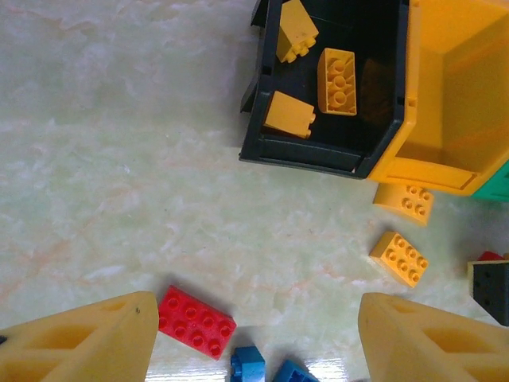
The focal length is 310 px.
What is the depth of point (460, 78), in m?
0.335
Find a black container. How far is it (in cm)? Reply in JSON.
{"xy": [318, 156], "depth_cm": 27.0}
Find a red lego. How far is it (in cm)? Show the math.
Pixel: (195, 321)
Endpoints: (183, 343), (204, 303)
Span in the image = √((204 - 183)² + (343 - 303)²) = 45 px
Physical span ≈ 3.4 cm
Distance from the camera = focal length × physical span / span in the image = 310 × 3.4 / 45 = 23.4 cm
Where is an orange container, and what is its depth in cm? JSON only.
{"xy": [453, 96], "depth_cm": 34.1}
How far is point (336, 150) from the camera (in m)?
0.268
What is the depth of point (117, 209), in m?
0.263
